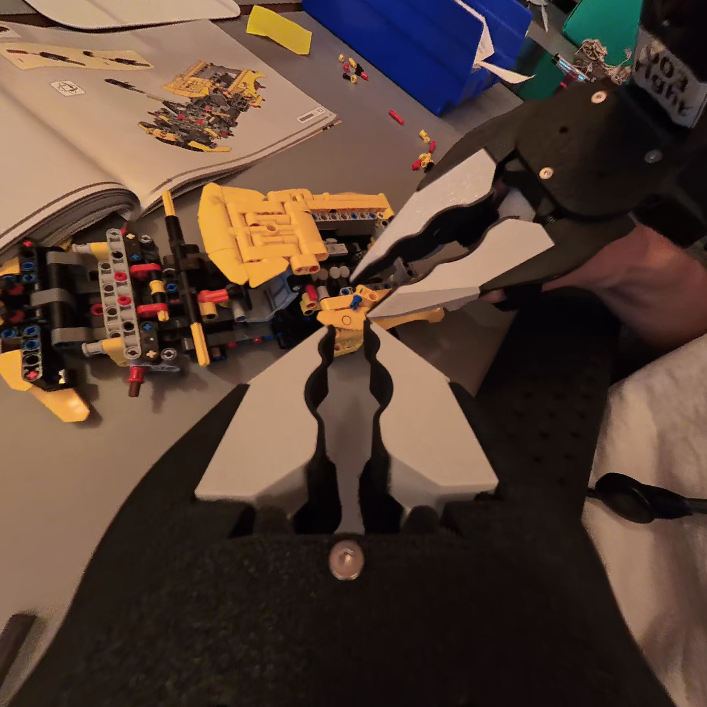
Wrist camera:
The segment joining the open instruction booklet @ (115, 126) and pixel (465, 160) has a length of 260 mm.
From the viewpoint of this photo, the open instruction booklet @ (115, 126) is 226 mm away.
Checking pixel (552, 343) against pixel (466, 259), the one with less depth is pixel (466, 259).
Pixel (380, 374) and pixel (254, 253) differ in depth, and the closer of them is pixel (380, 374).
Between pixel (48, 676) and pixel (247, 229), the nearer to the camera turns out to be pixel (48, 676).
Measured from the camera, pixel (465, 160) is 165 mm away.
